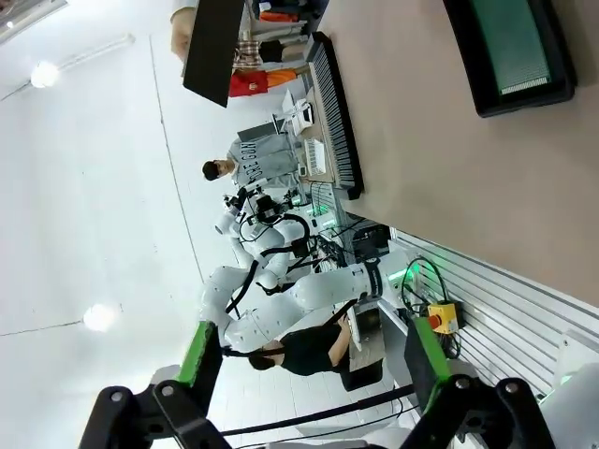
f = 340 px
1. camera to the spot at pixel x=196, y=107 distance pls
About 4.74 m
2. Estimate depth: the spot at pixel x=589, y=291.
About 0.23 m
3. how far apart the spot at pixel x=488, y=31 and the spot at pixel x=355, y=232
About 1.91 m
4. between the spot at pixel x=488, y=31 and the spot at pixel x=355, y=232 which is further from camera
The spot at pixel x=355, y=232
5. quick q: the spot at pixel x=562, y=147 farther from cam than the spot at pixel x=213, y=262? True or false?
False
